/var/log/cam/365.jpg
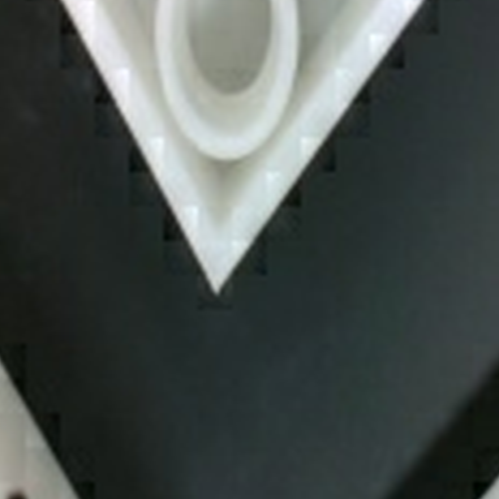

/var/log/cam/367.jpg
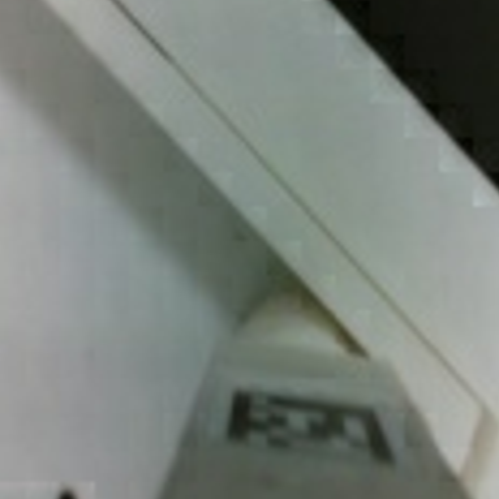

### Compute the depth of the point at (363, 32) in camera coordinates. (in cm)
15cm

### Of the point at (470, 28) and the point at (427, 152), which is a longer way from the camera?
The point at (470, 28)

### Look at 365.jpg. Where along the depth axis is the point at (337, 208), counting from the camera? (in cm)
19cm

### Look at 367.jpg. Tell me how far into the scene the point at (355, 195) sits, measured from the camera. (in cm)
12cm

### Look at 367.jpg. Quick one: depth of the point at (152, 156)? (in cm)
15cm

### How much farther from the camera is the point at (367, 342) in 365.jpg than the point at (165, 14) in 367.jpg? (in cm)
8cm

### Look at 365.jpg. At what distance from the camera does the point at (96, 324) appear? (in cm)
20cm

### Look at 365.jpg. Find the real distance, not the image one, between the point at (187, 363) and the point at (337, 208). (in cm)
5cm

